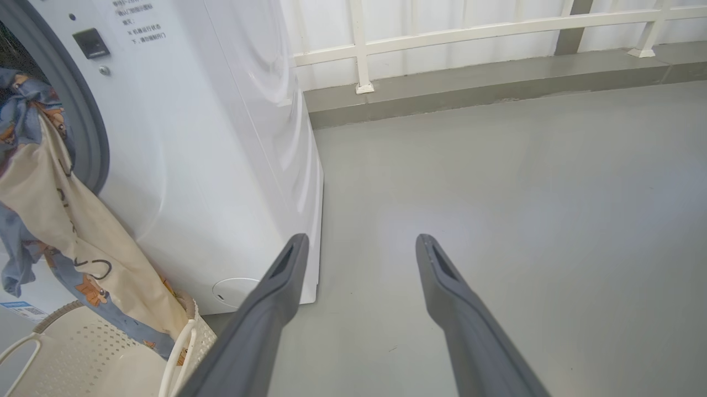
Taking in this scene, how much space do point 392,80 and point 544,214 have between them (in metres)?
0.765

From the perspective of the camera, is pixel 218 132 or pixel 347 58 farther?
pixel 347 58

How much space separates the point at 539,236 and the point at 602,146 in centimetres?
40.5

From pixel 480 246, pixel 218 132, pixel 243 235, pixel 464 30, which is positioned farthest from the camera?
pixel 464 30

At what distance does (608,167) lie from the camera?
63.8cm

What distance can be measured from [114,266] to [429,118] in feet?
3.047

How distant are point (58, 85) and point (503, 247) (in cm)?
65.3

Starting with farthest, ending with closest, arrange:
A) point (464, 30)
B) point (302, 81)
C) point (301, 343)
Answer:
point (302, 81) > point (464, 30) > point (301, 343)

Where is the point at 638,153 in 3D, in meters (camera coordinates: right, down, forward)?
(0.729, -0.113, 0.660)

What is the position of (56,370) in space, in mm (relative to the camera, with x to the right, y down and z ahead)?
(-448, 264, 388)

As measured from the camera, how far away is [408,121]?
3.177 feet

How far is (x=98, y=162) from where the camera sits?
0.284 meters

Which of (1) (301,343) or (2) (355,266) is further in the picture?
(2) (355,266)

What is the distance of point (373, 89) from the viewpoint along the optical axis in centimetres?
100.0

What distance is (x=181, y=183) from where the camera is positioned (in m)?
0.287

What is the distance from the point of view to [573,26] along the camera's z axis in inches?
35.81

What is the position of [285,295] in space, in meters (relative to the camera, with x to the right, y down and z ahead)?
(-0.019, 0.029, 0.081)

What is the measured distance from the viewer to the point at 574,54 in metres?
1.044

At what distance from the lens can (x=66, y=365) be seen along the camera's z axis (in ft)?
1.315

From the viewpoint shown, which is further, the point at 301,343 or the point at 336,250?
the point at 336,250

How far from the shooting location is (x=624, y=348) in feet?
1.201

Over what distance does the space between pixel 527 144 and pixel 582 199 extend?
0.780ft

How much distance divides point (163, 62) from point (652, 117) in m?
1.185
